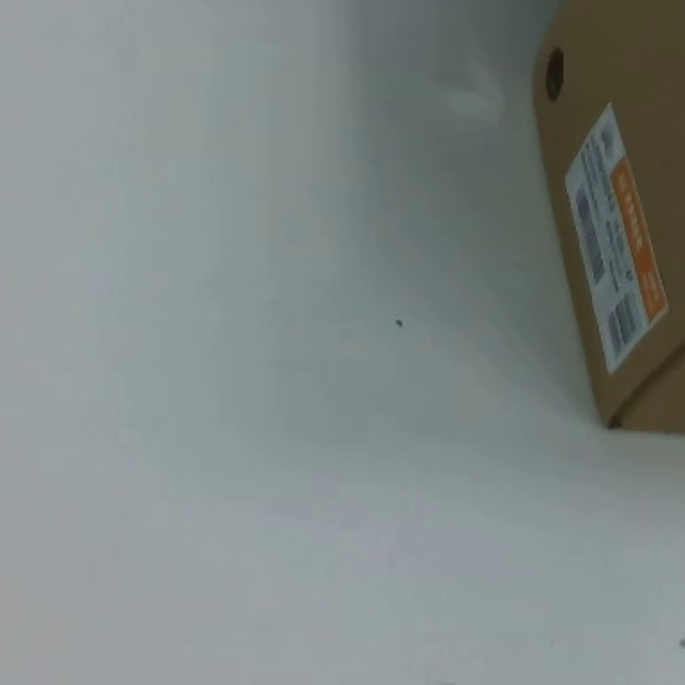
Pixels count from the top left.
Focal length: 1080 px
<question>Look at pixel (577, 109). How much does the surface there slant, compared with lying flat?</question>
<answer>roughly 90 degrees</answer>
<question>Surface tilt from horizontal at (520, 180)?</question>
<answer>roughly 0 degrees</answer>
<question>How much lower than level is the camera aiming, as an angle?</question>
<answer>roughly 54 degrees</answer>
